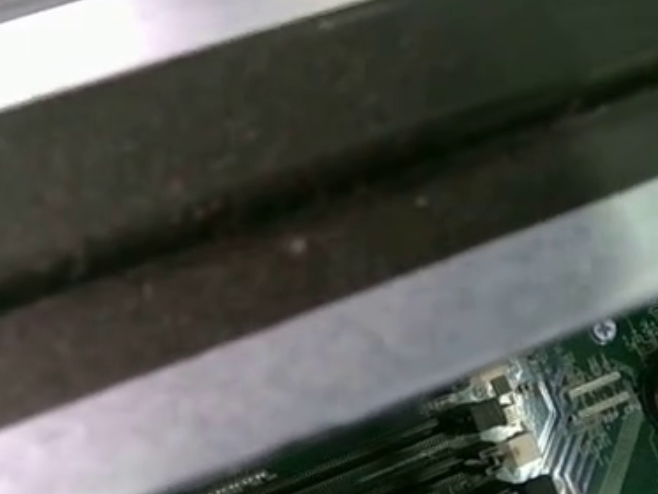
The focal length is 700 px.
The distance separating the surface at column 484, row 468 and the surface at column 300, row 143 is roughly 6.2in.
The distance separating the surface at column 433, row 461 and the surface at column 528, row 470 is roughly 0.9in.
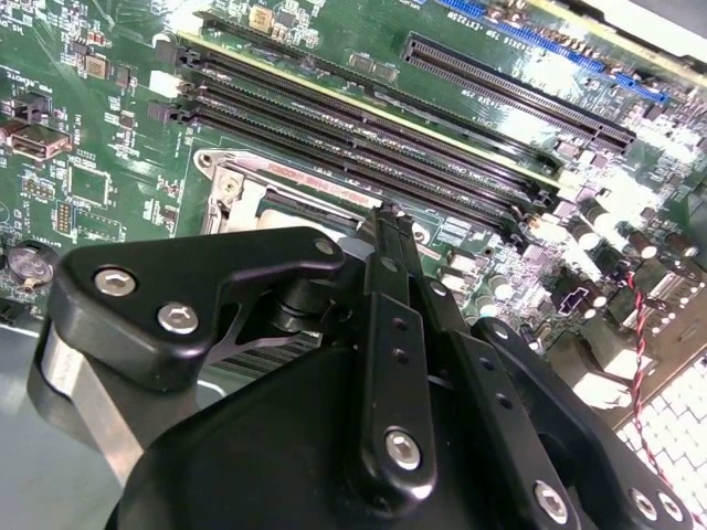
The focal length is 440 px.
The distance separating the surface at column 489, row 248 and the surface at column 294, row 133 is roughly 3.8in.
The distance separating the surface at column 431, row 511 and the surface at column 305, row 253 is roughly 2.4in.
